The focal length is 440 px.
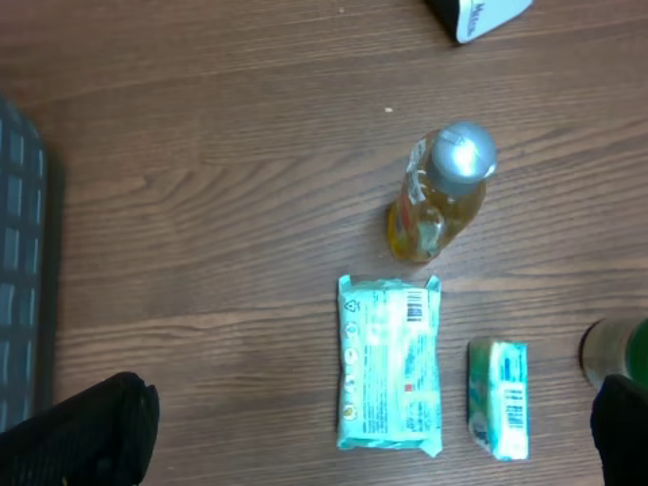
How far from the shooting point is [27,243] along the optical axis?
32.1cm

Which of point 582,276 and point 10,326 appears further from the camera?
point 582,276

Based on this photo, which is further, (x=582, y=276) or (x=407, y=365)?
(x=582, y=276)

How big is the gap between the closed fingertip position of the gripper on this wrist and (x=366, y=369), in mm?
227

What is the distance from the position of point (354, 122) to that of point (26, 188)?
9.97 inches

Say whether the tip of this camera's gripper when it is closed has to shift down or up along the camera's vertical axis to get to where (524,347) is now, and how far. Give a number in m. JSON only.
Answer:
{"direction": "down", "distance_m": 0.037}

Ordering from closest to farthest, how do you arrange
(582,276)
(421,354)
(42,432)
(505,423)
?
(42,432)
(505,423)
(421,354)
(582,276)

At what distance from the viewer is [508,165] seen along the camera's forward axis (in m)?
0.37

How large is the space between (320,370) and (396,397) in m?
0.06

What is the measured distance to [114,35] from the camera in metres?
0.42

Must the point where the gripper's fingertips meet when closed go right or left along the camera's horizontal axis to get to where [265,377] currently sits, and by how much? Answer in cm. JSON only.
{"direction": "left", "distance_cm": 5.2}

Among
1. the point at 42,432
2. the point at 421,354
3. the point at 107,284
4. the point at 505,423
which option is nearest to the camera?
the point at 42,432

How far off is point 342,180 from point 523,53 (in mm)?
206

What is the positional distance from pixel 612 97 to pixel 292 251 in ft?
1.04

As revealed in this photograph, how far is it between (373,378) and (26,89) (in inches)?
15.51

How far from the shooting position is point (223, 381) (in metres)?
0.35

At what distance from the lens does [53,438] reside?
7.1 centimetres

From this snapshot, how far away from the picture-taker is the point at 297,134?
1.262 feet

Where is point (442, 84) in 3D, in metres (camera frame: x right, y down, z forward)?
(0.106, -0.142, 0.386)

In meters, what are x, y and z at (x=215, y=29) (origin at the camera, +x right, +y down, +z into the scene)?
(-0.099, -0.197, 0.412)

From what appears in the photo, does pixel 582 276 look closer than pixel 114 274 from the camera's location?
Yes

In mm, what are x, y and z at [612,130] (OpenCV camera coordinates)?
(255, -100, 366)

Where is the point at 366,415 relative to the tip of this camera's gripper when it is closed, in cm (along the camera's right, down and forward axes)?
(2.4, 8.7, 21.1)

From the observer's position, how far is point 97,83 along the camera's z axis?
16.08 inches

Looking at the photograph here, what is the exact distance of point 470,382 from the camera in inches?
12.75

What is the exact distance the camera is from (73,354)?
359 mm

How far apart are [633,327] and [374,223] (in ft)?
0.66
